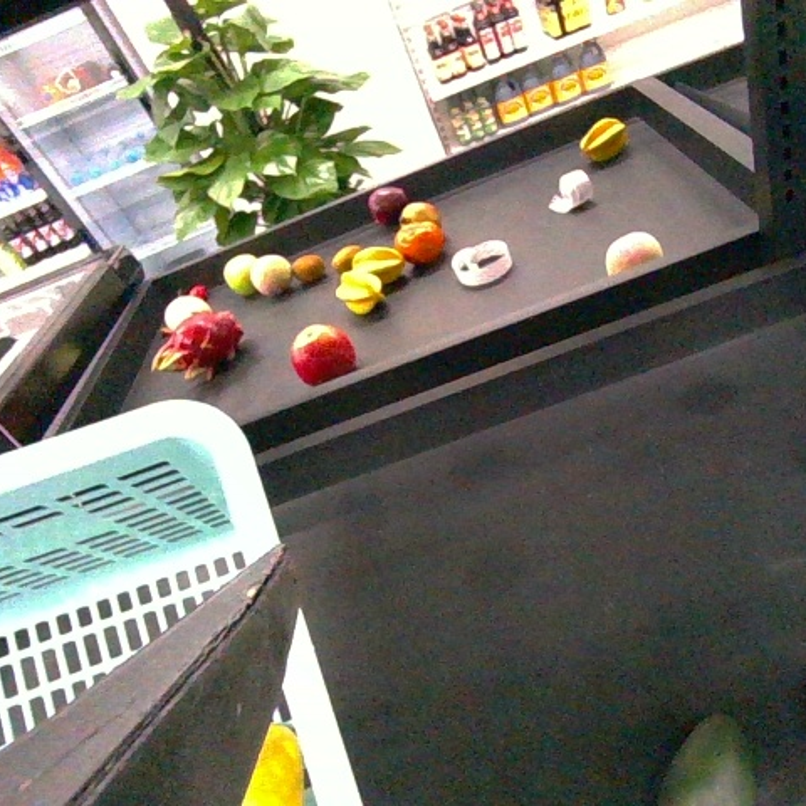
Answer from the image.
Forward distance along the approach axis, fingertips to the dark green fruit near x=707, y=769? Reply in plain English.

Along where the gripper points, the separation between its tips and the dark green fruit near x=707, y=769 is 6.9 in.

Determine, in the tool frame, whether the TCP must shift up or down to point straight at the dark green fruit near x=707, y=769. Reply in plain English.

To aim directly at the dark green fruit near x=707, y=769, the end effector must shift, in its own frame, down.

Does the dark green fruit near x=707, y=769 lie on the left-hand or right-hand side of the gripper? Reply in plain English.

The side of the gripper that the dark green fruit near x=707, y=769 is on is the right.

